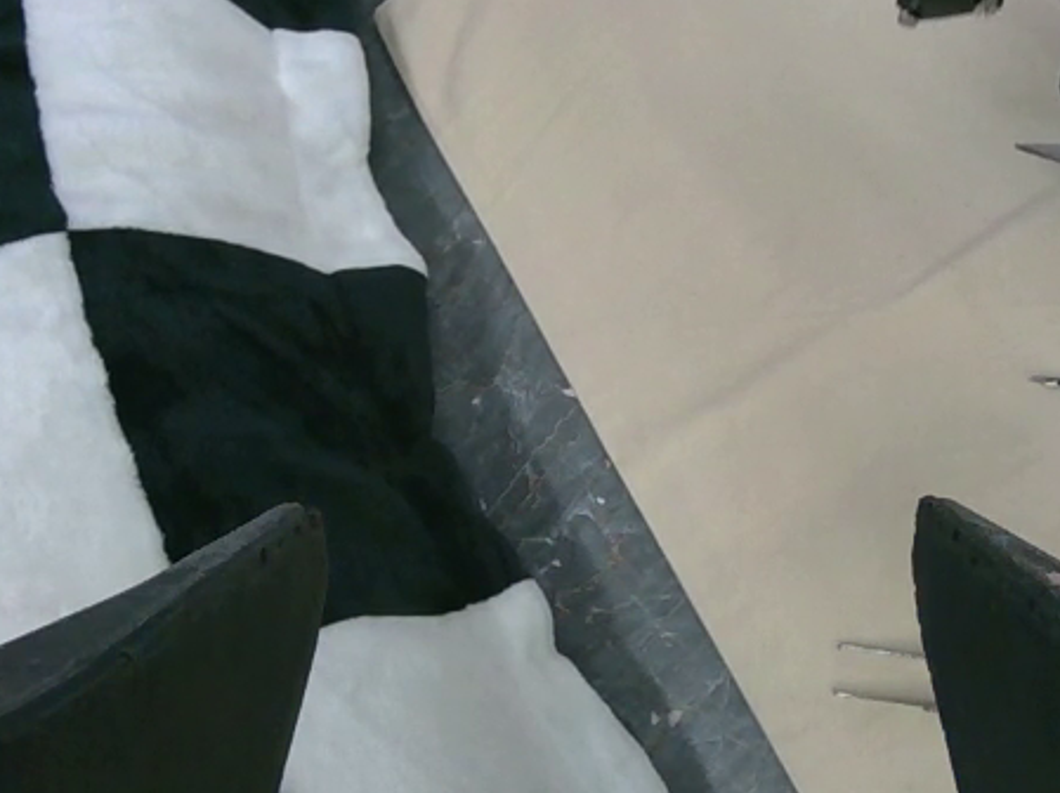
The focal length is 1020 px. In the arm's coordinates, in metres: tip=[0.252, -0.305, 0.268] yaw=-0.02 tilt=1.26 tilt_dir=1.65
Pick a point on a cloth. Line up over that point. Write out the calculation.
Cloth: pixel (808, 272)
Spot straight below the gripper: (823, 677)
Offset right in the picture ≈ 0.007 m
Offset up in the picture ≈ 0.161 m
Picture right, in the arm's axes = (cos(yaw), sin(yaw)) = (cos(-0.02), sin(-0.02)) = (1.000, -0.020)
Picture up, in the arm's axes = (-sin(yaw), cos(yaw)) = (0.020, 1.000)
Move = offset right × picture right + offset up × picture up = 0.007 × (1.000, -0.020) + 0.161 × (0.020, 1.000) = (0.010, 0.161) m
Target = tip + move = (0.252, -0.305) + (0.010, 0.161) = (0.262, -0.144) m
Distance to move = √(0.010² + 0.161²) = 0.161 m
Lined up before moving (within 0.02 m)? 0.161 ≥ 0.02, so no
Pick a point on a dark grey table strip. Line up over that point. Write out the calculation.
Dark grey table strip: pixel (518, 433)
Spot straight below the gripper: (823, 677)
Offset right in the picture ≈ -0.123 m
Offset up in the picture ≈ 0.108 m
Picture right, in the arm's axes = (cos(yaw), sin(yaw)) = (cos(-0.02), sin(-0.02)) = (1.000, -0.020)
Picture up, in the arm's axes = (-sin(yaw), cos(yaw)) = (0.020, 1.000)
Move = offset right × picture right + offset up × picture up = -0.123 × (1.000, -0.020) + 0.108 × (0.020, 1.000) = (-0.121, 0.110) m
Target = tip + move = (0.252, -0.305) + (-0.121, 0.110) = (0.131, -0.195) m
Distance to move = √((-0.121)² + 0.110²) = 0.164 m
Lined up before moving (within 0.02 m)? 0.164 ≥ 0.02, so no
